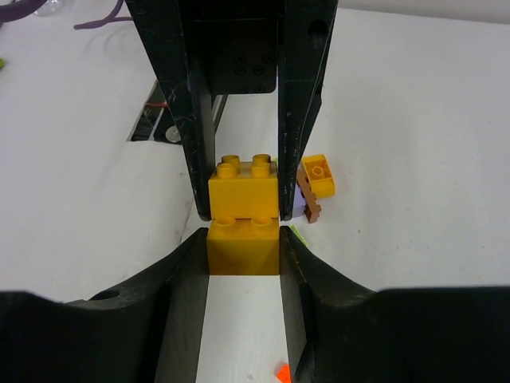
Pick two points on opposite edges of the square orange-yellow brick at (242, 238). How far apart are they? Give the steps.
Physical size ≈ 2.5 cm
Edges: (242, 219), (242, 274)
Size in the image = 274 − 219 = 55 px
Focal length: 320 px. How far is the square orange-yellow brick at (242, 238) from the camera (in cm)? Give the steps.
Depth = focal length × physical size / size in the image = 320 × 2.5 / 55 = 14.5 cm
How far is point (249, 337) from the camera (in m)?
0.340
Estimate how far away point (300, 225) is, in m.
0.397
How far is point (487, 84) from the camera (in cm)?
49.6
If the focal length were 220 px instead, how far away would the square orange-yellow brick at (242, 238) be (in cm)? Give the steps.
Depth = focal length × physical size / size in the image = 220 × 2.5 / 55 = 10.0 cm
